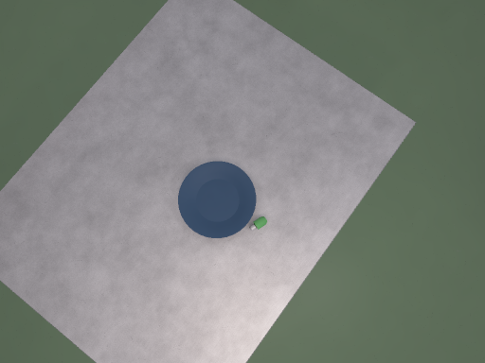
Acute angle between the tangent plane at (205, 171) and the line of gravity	61 degrees
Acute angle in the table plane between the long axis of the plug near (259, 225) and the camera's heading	59 degrees
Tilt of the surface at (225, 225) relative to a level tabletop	26 degrees
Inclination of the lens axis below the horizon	79 degrees
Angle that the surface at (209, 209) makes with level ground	0 degrees
